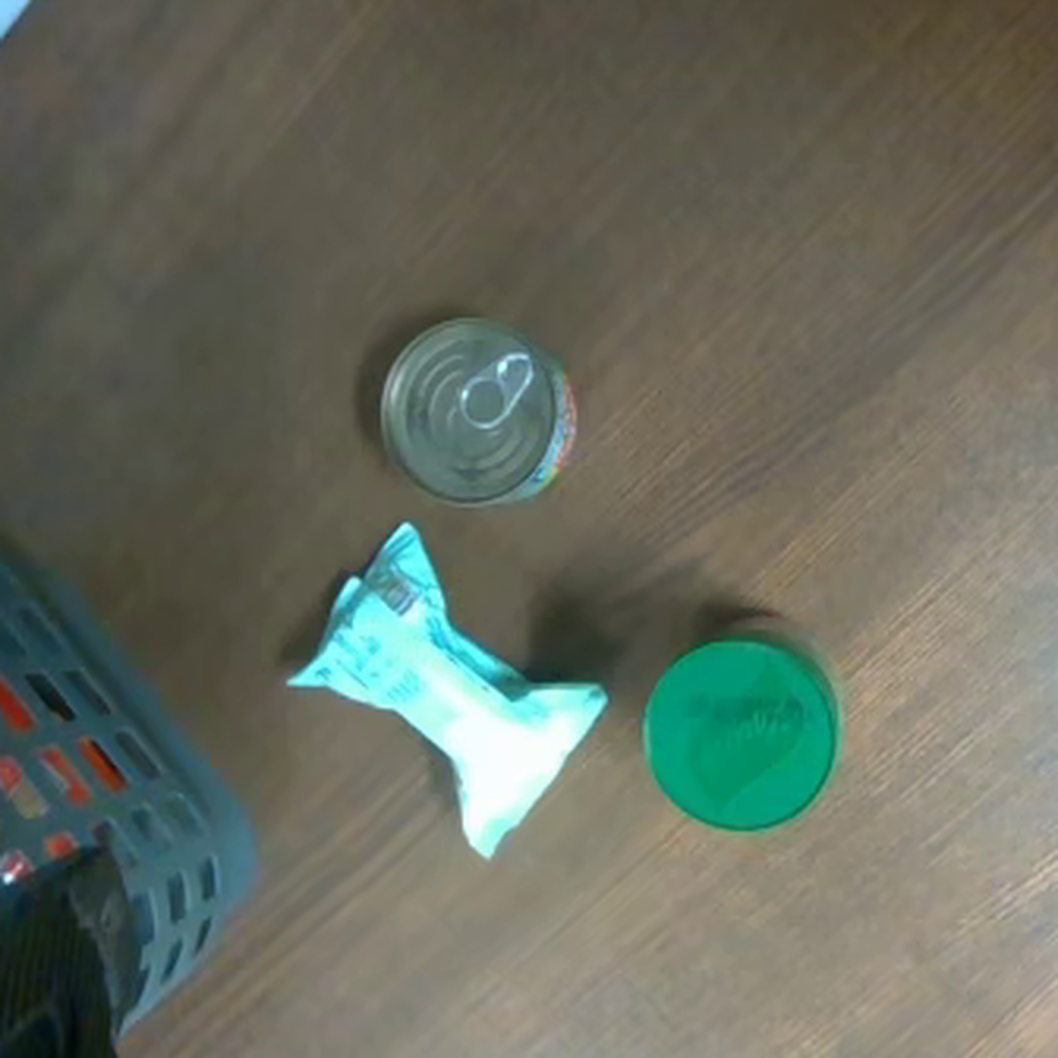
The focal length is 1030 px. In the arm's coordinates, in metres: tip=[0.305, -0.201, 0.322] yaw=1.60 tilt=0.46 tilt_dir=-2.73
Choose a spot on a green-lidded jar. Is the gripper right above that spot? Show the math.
Green-lidded jar: at (744, 700)
Where the gripper would land: (809, 608)
Gap right in the picture: about -0.019 m
Gap up in the picture: about -0.024 m
Picture right, in the arm's axes = (cos(yaw), sin(yaw)) = (cos(1.60), sin(1.60)) = (-0.029, 1.000)
Picture up, in the arm's axes = (-sin(yaw), cos(yaw)) = (-1.000, -0.029)
Move = gap right * picture right + gap up * picture up = -0.019 * (-0.029, 1.000) + (-0.024) * (-1.000, -0.029) = (0.025, -0.018) m
New position = tip + move = (0.305, -0.201) + (0.025, -0.018) = (0.330, -0.219) m
Length of the move = sqrt(0.025^2 + (-0.018)^2) = 0.031 m
Lined up (within 0.02 m)? 0.031 >= 0.02, so no
